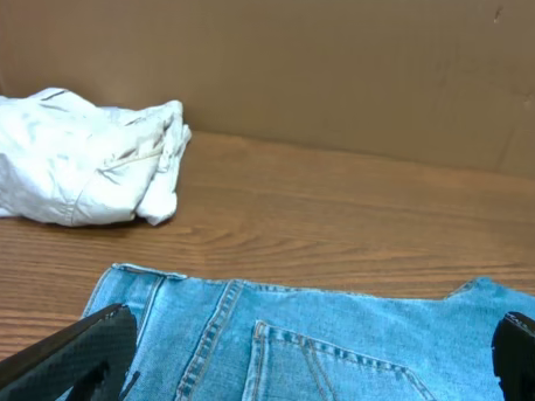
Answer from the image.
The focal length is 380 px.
<question>How far must the arm move sideways so the gripper is aligned with the cream-white garment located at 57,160?</question>
<answer>Left by 25.1 centimeters.</answer>
<question>Sideways adjustment for the jeans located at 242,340?</question>
<answer>Left by 5.4 centimeters.</answer>
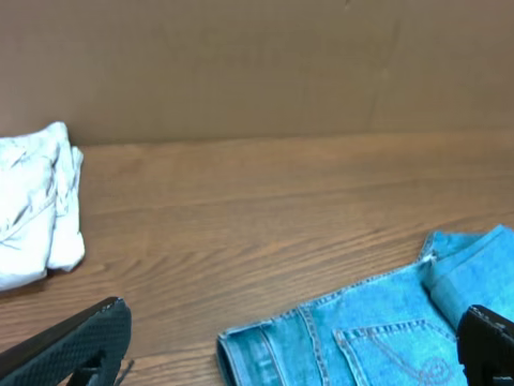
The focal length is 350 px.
<question>How far must the arm move sideways so the gripper is aligned with the jeans located at 367,337?</question>
<answer>Right by 7.3 centimeters.</answer>
<question>Sideways adjustment for the cream-white garment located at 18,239?</question>
<answer>Left by 29.5 centimeters.</answer>
